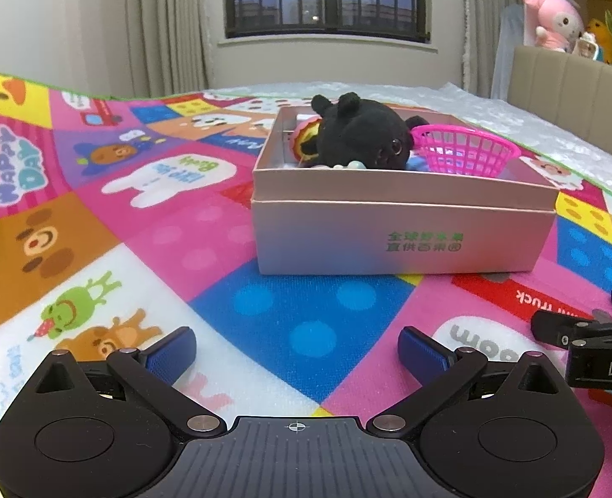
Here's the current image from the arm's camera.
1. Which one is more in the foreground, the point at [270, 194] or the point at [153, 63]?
the point at [270, 194]
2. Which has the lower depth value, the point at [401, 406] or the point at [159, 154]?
the point at [401, 406]
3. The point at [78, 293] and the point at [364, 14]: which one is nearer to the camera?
the point at [78, 293]
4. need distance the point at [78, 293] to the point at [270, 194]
roughly 5.9 inches
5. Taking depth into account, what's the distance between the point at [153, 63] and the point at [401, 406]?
roughly 85.0 inches
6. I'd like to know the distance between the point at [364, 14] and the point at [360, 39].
roughly 8.5 inches
